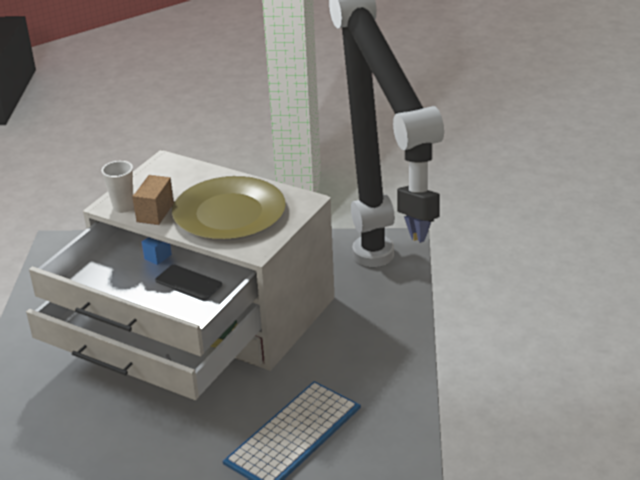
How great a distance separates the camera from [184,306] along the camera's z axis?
97.03 inches

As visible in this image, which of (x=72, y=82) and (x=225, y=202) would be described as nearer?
(x=225, y=202)

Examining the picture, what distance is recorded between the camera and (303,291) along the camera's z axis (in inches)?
103.58

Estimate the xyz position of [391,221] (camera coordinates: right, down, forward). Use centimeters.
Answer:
(17.8, -4.6, 284.0)

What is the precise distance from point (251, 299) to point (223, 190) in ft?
1.051

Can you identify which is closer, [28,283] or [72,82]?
[28,283]

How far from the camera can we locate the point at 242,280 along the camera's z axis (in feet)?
8.308

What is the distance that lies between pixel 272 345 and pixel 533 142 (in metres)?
2.710

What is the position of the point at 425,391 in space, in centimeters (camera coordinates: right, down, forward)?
(23.2, 33.3, 251.2)

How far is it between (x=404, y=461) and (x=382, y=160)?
268.2 cm

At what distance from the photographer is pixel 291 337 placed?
263.8cm

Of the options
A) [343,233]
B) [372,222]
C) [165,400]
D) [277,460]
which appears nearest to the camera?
[277,460]

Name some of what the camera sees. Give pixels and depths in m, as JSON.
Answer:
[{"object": "plate", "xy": [228, 207], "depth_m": 2.604}, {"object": "block", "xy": [156, 250], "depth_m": 2.573}]

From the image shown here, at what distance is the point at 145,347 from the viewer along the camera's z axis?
2.502 m

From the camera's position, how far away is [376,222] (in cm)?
282.4

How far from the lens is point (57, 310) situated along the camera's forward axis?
258.4cm

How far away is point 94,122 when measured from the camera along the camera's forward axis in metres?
5.280

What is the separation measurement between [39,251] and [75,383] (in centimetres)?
55.3
